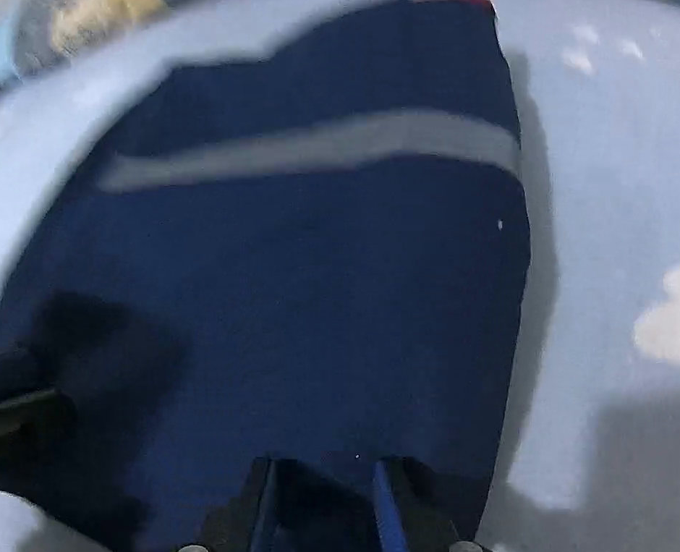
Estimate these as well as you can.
Point (610, 388) vs point (655, 503), which is nearer the lens? point (655, 503)
For this image, determine the depth of the pale blue bed sheet @ (670, 165). Use cm. 22.6 centimetres
Seen from the camera, which is farther off, point (117, 14) or point (579, 226)? point (117, 14)
